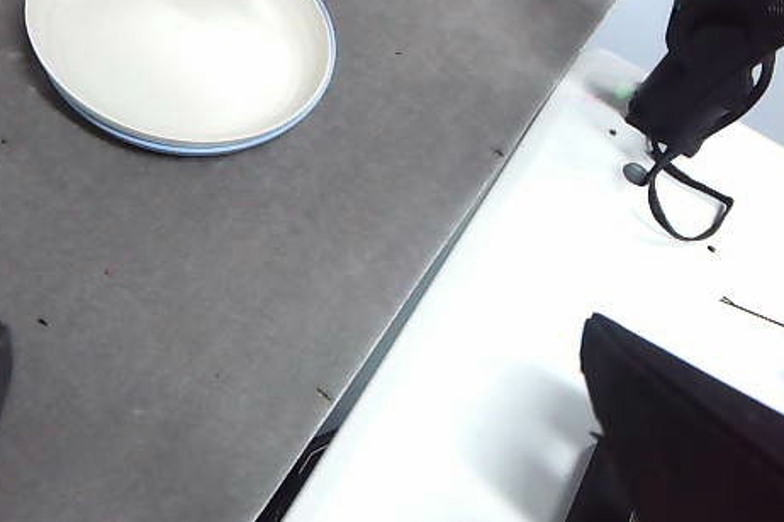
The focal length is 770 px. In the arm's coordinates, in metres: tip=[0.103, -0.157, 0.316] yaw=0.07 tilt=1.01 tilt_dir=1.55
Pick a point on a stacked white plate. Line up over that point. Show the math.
Stacked white plate: at (170, 26)
Spot straight below the gripper: below the picture
Gap right in the picture ≈ -0.056 m
Gap up in the picture ≈ 0.351 m
Picture right, in the arm's axes = (cos(yaw), sin(yaw)) = (cos(0.07), sin(0.07)) = (0.998, 0.070)
Picture up, in the arm's axes = (-sin(yaw), cos(yaw)) = (-0.070, 0.998)
Move = gap right * picture right + gap up * picture up = -0.056 * (0.998, 0.070) + 0.351 * (-0.070, 0.998) = (-0.080, 0.346) m
Goal = tip + move = (0.103, -0.157) + (-0.080, 0.346) = (0.023, 0.189) m
Length of the move = sqrt((-0.080)^2 + 0.346^2) = 0.355 m
Lined up before the move (within 0.02 m)? 0.355 >= 0.02, so no
